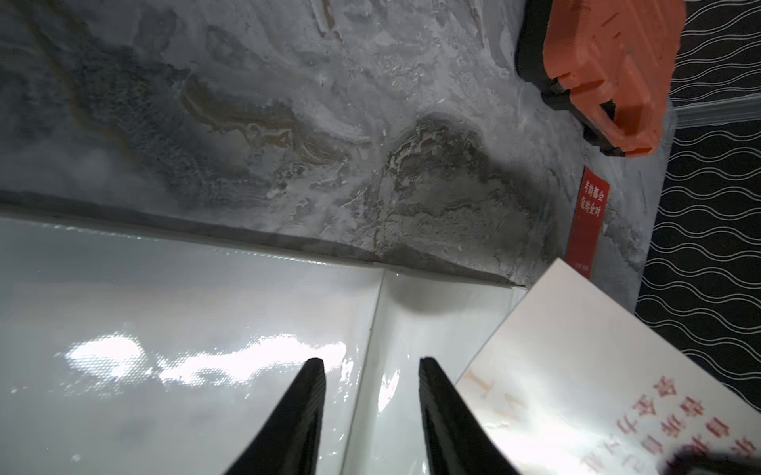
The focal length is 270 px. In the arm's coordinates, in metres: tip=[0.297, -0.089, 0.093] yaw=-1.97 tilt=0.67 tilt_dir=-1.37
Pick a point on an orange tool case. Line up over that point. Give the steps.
Orange tool case: pixel (595, 53)
Spot straight below the gripper: (308, 305)
Offset right in the image: about 0.235 m
Offset up in the image: about 0.168 m
Image right, in the arm's axes = (cos(yaw), sin(yaw)) = (cos(-1.97), sin(-1.97)) = (-0.389, -0.921)
Image up, in the arm's axes = (-sin(yaw), cos(yaw)) = (0.921, -0.389)
Move = offset right * image right + offset up * image up = 0.235 * (-0.389, -0.921) + 0.168 * (0.921, -0.389) = (0.063, -0.282) m
Goal = tip + move = (0.297, -0.089) + (0.063, -0.282) = (0.360, -0.371) m
Length of the move = sqrt(0.063^2 + (-0.282)^2) = 0.289 m
Lined up before moving (within 0.02 m)? 0.289 >= 0.02, so no
